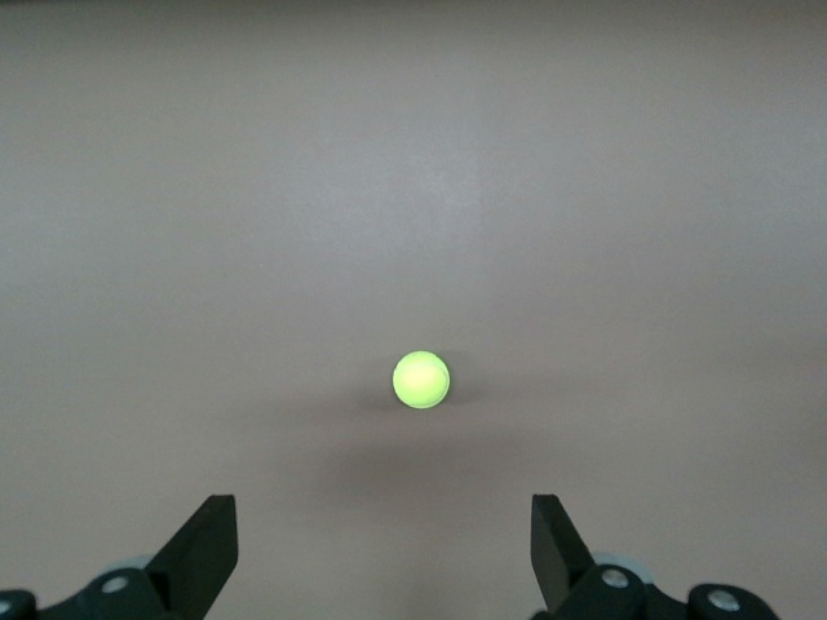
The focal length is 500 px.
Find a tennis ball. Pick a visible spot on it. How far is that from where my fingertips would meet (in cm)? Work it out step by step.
Where the fingertips would meet: pixel (386, 504), depth ≈ 16.4 cm
Tennis ball: pixel (421, 381), depth ≈ 55.0 cm
Ahead = object depth - fingertip depth = 55.0 - 16.4 = 38.6 cm
Right of the fingertips ≈ 1.5 cm
Down from the fingertips ≈ 1.0 cm
Total distance = sqrt(ahead^2 + right^2 + down^2) = sqrt(38.6^2 + 1.5^2 + 1.0^2) = 38.6 cm
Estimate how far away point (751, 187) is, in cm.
56.3
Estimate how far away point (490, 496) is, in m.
0.61
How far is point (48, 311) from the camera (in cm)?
57.9
